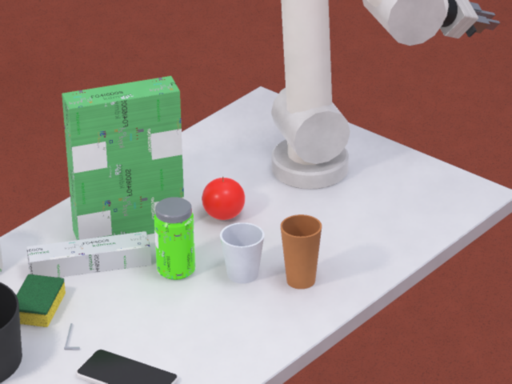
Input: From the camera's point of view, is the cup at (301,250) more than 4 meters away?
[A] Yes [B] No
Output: B
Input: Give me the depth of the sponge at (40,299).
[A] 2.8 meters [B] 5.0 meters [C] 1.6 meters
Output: A
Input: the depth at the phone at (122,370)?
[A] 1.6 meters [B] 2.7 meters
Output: B
